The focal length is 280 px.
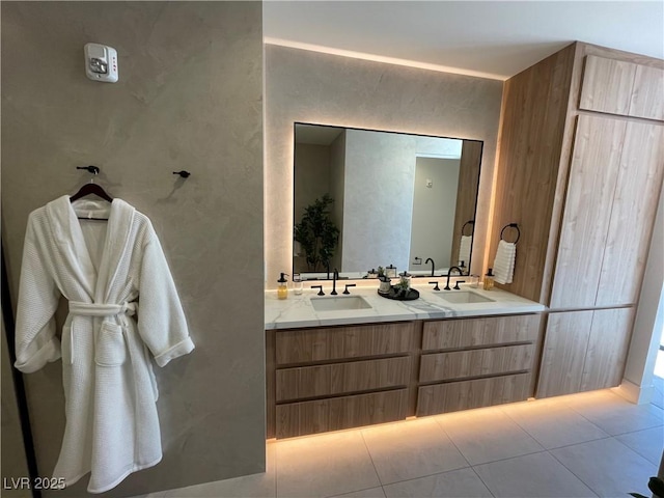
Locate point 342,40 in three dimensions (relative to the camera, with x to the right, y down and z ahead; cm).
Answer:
(7, -138, 184)

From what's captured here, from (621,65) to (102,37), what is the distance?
9.81ft

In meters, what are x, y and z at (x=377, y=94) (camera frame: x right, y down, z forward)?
(0.34, -1.17, 2.11)

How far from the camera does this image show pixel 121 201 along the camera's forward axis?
118 centimetres

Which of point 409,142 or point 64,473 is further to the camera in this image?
point 409,142

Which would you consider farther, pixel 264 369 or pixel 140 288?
pixel 264 369

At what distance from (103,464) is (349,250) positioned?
1781mm

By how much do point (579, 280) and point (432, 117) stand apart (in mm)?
1663

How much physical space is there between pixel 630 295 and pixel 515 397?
4.07 ft

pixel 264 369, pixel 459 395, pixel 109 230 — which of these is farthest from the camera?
pixel 459 395

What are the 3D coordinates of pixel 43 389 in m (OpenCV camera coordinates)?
(-1.34, 0.65, 1.28)

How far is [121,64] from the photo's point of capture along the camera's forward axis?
1176 mm

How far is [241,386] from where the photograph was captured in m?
1.47

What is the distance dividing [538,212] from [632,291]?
3.54ft

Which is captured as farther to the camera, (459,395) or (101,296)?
(459,395)

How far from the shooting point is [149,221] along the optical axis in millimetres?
1225

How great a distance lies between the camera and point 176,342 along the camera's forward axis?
1.28 meters

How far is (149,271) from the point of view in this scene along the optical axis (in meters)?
1.20

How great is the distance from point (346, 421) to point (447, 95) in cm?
254

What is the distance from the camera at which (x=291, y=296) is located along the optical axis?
2.06 metres

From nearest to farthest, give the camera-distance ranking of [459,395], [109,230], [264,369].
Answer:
[109,230] → [264,369] → [459,395]

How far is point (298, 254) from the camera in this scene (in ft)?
7.03

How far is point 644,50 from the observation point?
5.98 feet
